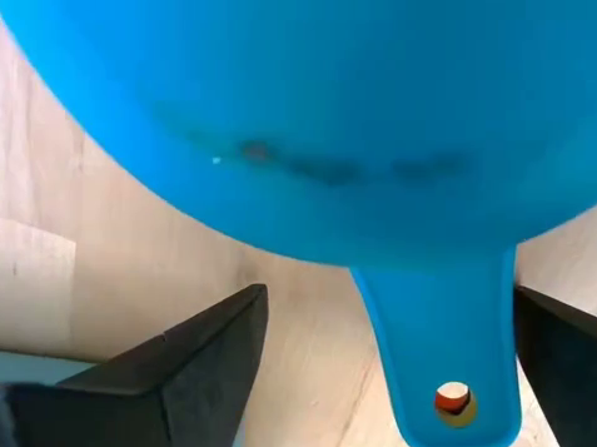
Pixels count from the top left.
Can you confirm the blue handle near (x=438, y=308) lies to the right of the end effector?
yes
